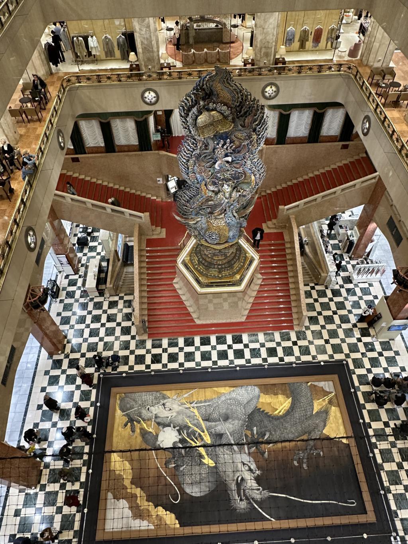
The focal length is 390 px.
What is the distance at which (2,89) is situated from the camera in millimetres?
9648

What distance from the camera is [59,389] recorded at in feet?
44.7

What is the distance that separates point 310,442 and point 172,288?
7299 mm

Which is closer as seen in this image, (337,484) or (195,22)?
(337,484)

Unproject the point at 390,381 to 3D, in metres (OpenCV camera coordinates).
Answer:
(5.94, 3.51, 12.52)

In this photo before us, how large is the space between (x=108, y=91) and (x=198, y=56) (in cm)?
370

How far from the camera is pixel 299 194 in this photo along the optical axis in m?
17.4

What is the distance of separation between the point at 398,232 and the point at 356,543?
32.5ft

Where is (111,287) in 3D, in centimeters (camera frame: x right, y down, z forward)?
(-379, 64, 1606)

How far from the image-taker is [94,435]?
1231cm

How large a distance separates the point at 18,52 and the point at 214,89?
219 inches

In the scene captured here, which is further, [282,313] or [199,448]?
[282,313]

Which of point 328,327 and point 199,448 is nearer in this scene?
point 199,448

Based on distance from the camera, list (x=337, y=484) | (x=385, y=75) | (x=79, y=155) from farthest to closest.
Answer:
(x=79, y=155)
(x=385, y=75)
(x=337, y=484)

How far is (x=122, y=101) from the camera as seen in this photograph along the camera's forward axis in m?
14.7

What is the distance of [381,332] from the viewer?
46.8ft

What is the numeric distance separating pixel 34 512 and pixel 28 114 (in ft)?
39.8

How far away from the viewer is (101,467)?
38.4 ft

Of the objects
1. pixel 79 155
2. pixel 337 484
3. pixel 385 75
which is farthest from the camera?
pixel 79 155

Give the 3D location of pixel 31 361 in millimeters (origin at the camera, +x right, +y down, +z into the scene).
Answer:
(-6332, 3294, 14414)

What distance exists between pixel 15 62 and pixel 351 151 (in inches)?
525

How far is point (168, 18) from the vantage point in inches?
647

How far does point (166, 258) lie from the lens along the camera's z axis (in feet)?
52.5
